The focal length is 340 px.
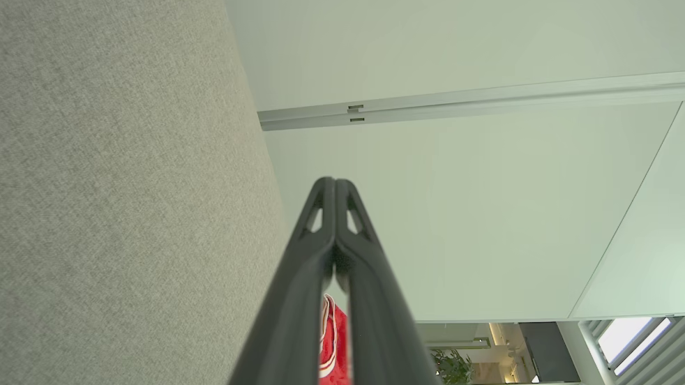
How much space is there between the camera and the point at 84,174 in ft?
0.539

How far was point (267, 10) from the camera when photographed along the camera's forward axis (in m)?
0.609

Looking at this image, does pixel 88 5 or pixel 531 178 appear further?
pixel 531 178

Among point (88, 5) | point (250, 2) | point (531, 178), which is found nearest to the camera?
point (88, 5)

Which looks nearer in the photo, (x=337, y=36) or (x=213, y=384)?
(x=213, y=384)

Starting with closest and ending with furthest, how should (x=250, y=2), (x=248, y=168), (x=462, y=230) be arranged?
(x=248, y=168) → (x=250, y=2) → (x=462, y=230)

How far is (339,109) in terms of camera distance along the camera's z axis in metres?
0.759

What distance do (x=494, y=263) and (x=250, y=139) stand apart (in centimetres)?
100.9

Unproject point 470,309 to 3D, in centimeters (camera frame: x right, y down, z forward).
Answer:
(48.0, 43.8, 133.1)

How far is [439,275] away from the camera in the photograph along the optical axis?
119.3 centimetres

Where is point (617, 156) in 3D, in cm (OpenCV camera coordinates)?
(66.4, -8.7, 83.6)

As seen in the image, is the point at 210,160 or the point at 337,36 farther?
the point at 337,36

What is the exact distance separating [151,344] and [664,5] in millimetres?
919

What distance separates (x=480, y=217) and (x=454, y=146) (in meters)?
0.272

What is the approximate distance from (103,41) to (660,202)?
124.9 cm

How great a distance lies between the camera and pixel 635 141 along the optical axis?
803 mm

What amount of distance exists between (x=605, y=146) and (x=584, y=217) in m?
0.247

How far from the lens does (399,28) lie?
63.8cm

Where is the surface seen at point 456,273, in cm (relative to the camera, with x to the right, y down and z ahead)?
(38.1, 26.8, 117.9)

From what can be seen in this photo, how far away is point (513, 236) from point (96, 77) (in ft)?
3.620

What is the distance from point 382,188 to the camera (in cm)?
92.6

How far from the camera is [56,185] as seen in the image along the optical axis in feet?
0.492

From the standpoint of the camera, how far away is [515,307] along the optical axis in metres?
1.315
